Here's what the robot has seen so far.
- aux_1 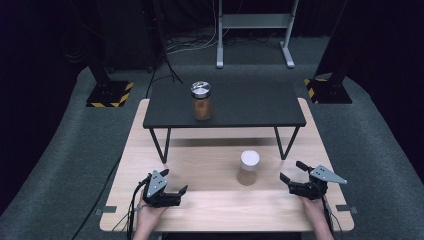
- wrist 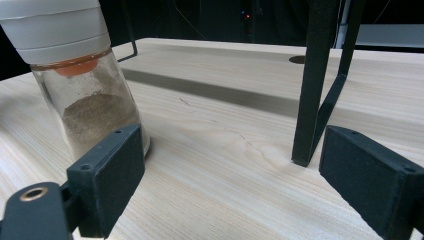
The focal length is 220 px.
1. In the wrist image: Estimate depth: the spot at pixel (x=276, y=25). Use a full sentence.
The estimated depth of the spot at pixel (x=276, y=25) from the camera is 2.09 m.
